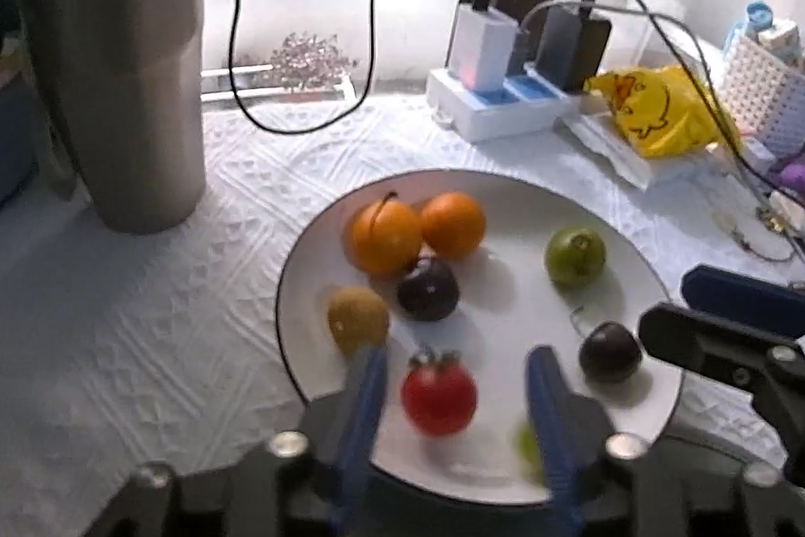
What camera-frame translation would place the small red round tomato at x=438, y=401 exactly where the white round plate at x=508, y=203 is (left/right, up/down, forward/back)?
right by 0.035 m, up by 0.073 m, forward by 0.106 m
Would a finger opening of 0.01 m be too small for the small red round tomato at x=438, y=401? Answer yes or no.
yes
